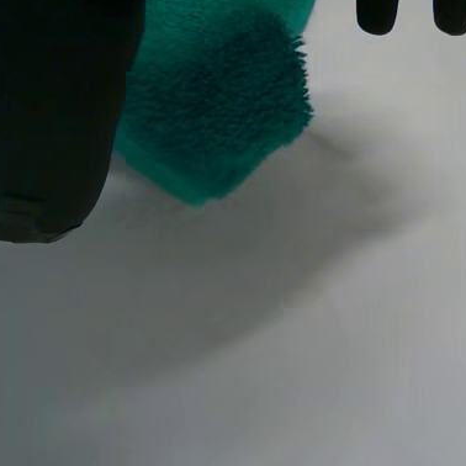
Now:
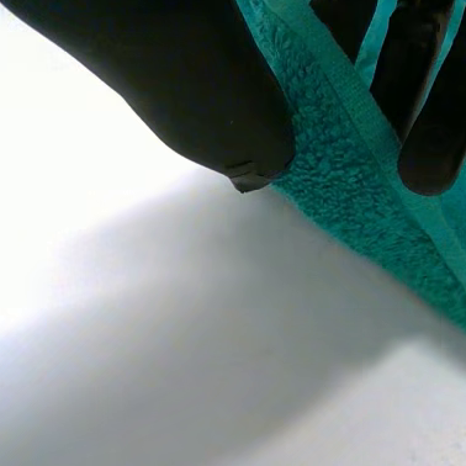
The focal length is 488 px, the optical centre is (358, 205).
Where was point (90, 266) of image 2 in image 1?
out of view
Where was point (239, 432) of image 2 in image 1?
out of view
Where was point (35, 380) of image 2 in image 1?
out of view
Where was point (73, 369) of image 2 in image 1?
out of view
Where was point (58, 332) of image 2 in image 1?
out of view
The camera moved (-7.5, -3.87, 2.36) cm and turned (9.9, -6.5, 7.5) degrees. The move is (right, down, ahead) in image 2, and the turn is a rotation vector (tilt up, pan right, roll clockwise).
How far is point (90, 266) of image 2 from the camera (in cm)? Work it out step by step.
Match in image 1: out of view, so can't triangulate
Depth by eye ≈ 14.1 cm
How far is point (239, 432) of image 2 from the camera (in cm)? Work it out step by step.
Match in image 1: out of view, so can't triangulate
Depth by eye ≈ 13.1 cm
